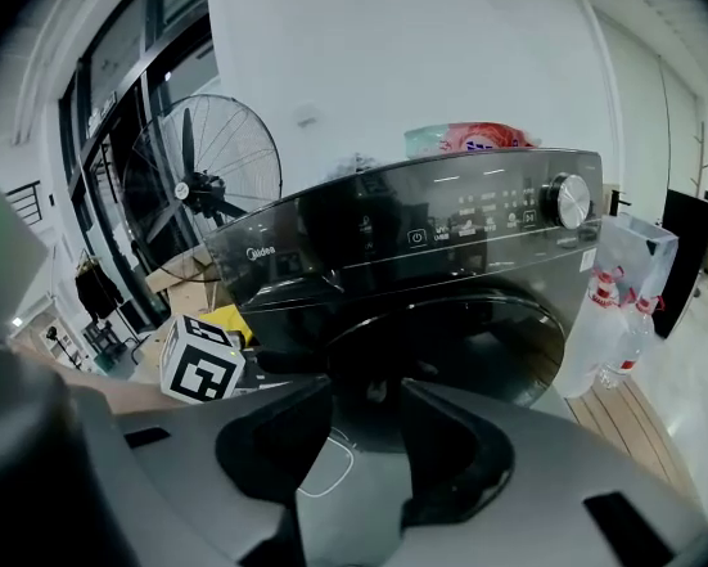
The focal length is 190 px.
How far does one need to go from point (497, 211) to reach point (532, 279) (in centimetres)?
11.2

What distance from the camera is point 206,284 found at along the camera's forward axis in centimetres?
99.8

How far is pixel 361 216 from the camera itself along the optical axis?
188 millimetres

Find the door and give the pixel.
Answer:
(468,347)

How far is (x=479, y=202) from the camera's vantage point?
6.42 inches

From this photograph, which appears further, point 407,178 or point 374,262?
point 374,262

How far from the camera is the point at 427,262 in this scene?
200 mm

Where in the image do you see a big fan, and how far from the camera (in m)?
(210,185), 0.645 m

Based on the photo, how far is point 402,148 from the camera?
2.459 ft

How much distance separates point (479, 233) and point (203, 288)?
1.29 metres

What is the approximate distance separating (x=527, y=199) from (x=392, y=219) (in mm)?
151

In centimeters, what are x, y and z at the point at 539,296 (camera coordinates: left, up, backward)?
(-25.6, -1.7, -20.4)

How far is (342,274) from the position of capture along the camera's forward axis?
0.22 meters

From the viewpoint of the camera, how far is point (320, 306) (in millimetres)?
252

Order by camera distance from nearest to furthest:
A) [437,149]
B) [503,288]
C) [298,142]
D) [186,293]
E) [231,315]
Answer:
1. [503,288]
2. [437,149]
3. [231,315]
4. [298,142]
5. [186,293]

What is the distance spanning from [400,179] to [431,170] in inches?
1.20

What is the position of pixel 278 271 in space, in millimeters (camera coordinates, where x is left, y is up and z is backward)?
(95, 15, -238)

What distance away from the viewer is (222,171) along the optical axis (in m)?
0.66

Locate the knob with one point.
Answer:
(572,198)

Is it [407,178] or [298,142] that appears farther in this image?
[298,142]
